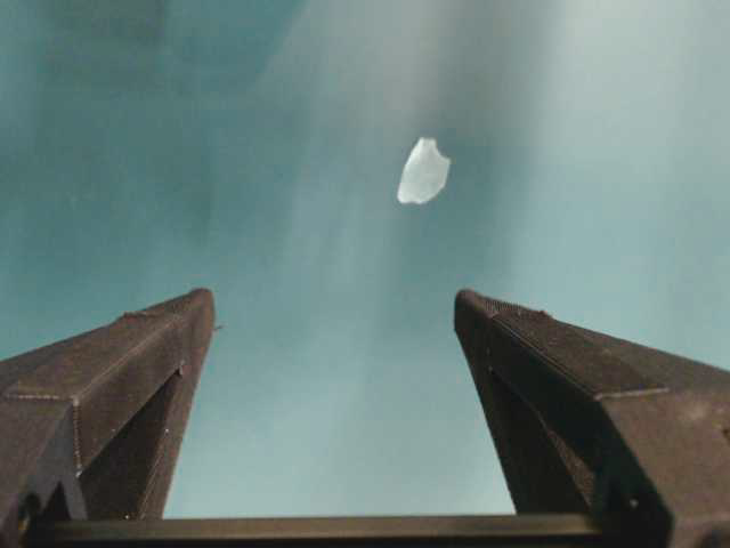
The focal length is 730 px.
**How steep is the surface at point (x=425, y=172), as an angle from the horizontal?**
0 deg.

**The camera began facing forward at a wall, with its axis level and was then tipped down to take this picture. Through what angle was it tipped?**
82 deg.

